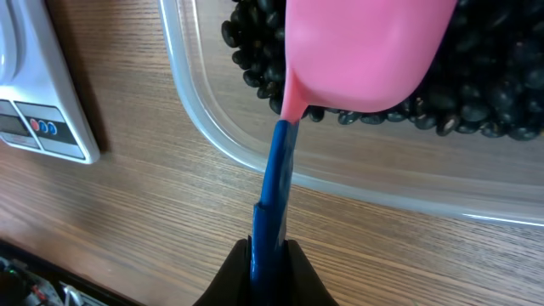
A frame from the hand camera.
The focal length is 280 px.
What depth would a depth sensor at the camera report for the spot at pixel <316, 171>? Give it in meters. approx. 0.185 meters
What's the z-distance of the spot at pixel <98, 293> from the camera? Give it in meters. approx. 0.435 meters
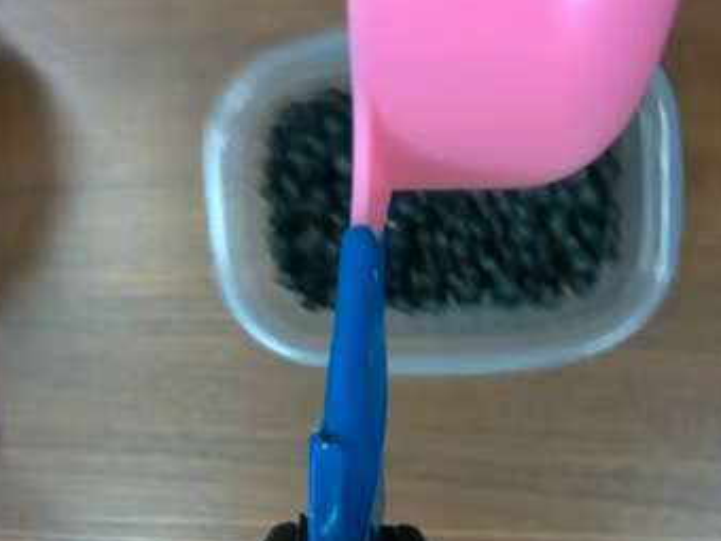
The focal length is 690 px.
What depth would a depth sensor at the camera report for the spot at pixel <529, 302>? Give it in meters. approx. 0.270 meters
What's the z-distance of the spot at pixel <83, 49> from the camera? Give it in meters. approx. 0.326 meters
